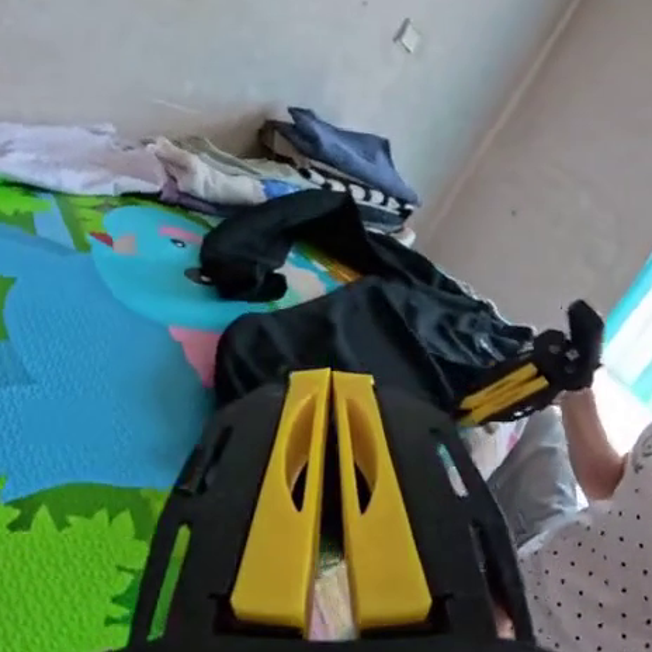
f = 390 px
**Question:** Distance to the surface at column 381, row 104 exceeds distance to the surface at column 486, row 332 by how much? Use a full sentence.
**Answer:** The surface at column 381, row 104 sits deeper in the scene than the surface at column 486, row 332, by 16.2 inches.

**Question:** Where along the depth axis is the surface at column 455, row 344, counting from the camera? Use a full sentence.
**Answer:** The surface at column 455, row 344 is at a depth of 26.2 inches.

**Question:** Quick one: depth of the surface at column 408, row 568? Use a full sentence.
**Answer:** As far as I can tell, the surface at column 408, row 568 is 2.4 inches from the camera.

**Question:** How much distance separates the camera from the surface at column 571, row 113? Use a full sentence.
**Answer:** From where the picture was taken, the surface at column 571, row 113 is about 59.9 inches away.

